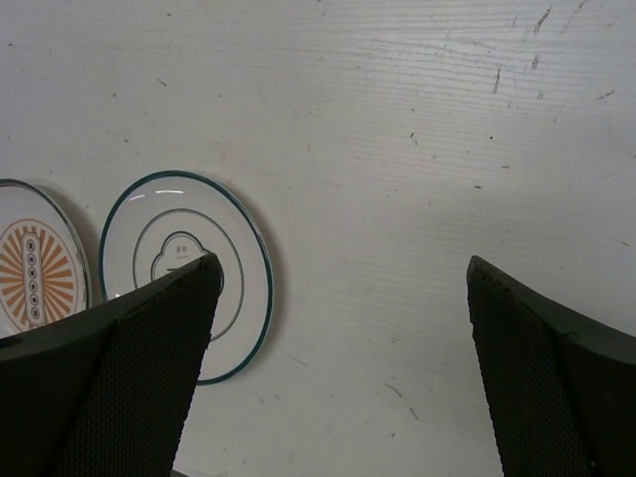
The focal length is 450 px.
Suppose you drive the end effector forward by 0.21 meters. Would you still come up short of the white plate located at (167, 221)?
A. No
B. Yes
A. No
